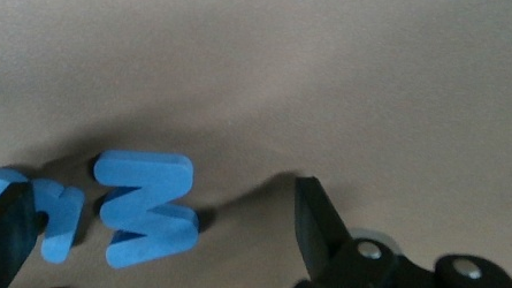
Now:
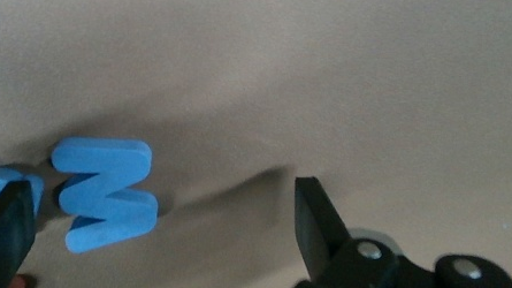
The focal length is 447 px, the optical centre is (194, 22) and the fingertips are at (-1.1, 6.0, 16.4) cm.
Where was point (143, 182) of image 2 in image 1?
[185, 197]
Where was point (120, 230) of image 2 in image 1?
[160, 246]
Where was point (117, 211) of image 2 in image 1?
[158, 226]
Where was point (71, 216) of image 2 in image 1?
[112, 230]
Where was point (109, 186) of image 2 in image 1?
[151, 200]
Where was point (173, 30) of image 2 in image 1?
[216, 43]
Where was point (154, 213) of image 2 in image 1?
[195, 230]
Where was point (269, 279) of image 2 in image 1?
out of view
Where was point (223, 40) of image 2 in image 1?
[267, 53]
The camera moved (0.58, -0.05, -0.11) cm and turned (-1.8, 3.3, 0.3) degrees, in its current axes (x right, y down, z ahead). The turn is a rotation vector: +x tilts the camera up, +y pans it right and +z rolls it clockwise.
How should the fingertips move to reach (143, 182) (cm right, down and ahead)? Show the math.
In image 1: (185, 197)
Lens distortion: small
With the camera's turn undone = (185, 197) rotated by (1.8, -3.3, -0.3) degrees = (160, 182)
Shift in x = 160 − 143 = 17 px
Pixels from centre = 160 − 194 = -34 px
Depth = (focal length × move right − pixels from centre × move ahead) ÷ shift = (447 × 0.58 − (-34) × (-0.11)) ÷ 17 = (259.26 − 3.74) ÷ 17 = 255.52 ÷ 17 = 15.0 cm
Right of the camera = (x − centre x) × depth ÷ focal length = (143 − 194) × 15.0 ÷ 447 = -1.7 cm
Down from the camera = (y − centre y) × depth ÷ focal length = (182 − 22) × 15.0 ÷ 447 = 5.4 cm
From the fingertips = (right, down, depth) − fingertips = (-1.7, 5.4, 15.0) − (-1.1, 6.0, 16.4) = (-0.6, -0.6, -1.4) cm
Between the fingers? yes
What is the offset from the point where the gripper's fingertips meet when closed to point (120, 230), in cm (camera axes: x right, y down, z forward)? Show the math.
In image 1: (160, 246)
Lens distortion: small
With the camera's turn undone = (160, 246) rotated by (1.8, -3.3, -0.3) degrees = (136, 230)
Shift in x = 136 − 120 = 16 px
Pixels from centre = 136 − 194 = -58 px
Depth = (focal length × move right − pixels from centre × move ahead) ÷ shift = (447 × 0.58 − (-58) × (-0.11)) ÷ 16 = (259.26 − 6.38) ÷ 16 = 252.88 ÷ 16 = 15.8 cm
Right of the camera = (x − centre x) × depth ÷ focal length = (120 − 194) × 15.8 ÷ 447 = -2.6 cm
Down from the camera = (y − centre y) × depth ÷ focal length = (230 − 22) × 15.8 ÷ 447 = 7.4 cm
From the fingertips = (right, down, depth) − fingertips = (-2.6, 7.4, 15.8) − (-1.1, 6.0, 16.4) = (-1.5, 1.4, -0.6) cm
Between the fingers? maybe
